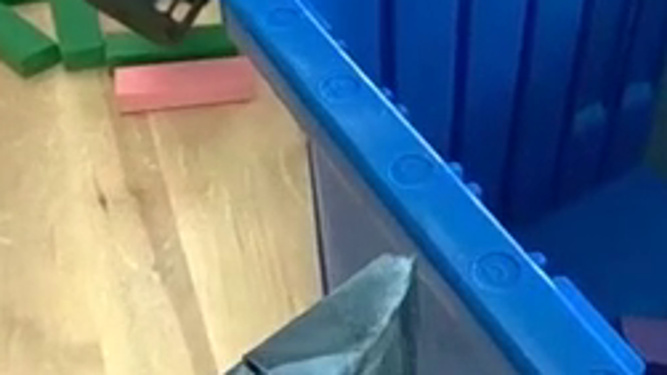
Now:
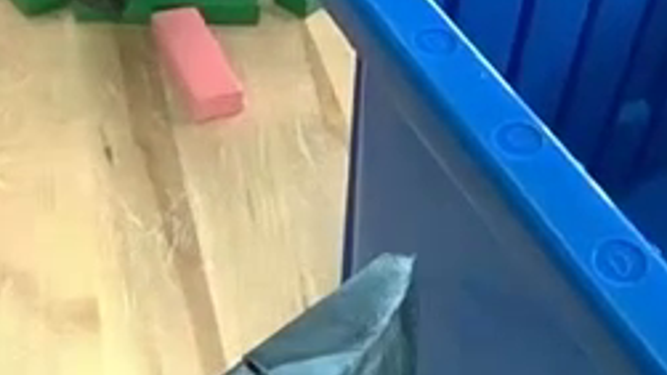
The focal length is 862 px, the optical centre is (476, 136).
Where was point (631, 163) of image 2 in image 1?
[597, 164]
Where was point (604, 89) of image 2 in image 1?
[554, 98]
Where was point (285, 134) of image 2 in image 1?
[269, 166]
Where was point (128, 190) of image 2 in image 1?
[123, 234]
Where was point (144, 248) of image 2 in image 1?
[141, 288]
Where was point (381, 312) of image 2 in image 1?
on the gripper
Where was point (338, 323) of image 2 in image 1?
on the gripper
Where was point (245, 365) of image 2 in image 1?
on the gripper
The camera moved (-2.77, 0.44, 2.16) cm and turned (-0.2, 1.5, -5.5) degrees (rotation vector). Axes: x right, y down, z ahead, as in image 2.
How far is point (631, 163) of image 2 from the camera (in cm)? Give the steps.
In image 1: (597, 164)
Lens distortion: small
Corrected for the turn = (597, 164) rotated by (0.2, -1.5, 5.5) degrees = (571, 171)
Shift in x = 571 - 631 = -60 px
Pixels from centre = 571 - 476 = 95 px
Depth = (focal length * move right - pixels from centre * move ahead) / shift = (862 * (-2.77) - 95 * 2.16) / (-60) = (-2387.74 - 205.2) / (-60) = -2592.94 / (-60) = 43.2 cm
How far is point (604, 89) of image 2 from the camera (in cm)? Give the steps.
In image 1: (554, 98)
Lens distortion: small
Corrected for the turn = (554, 98) rotated by (0.2, -1.5, 5.5) degrees = (535, 102)
Shift in x = 535 - 604 = -69 px
Pixels from centre = 535 - 476 = 59 px
Depth = (focal length * move right - pixels from centre * move ahead) / shift = (862 * (-2.77) - 59 * 2.16) / (-69) = (-2387.74 - 127.44) / (-69) = -2515.18 / (-69) = 36.5 cm
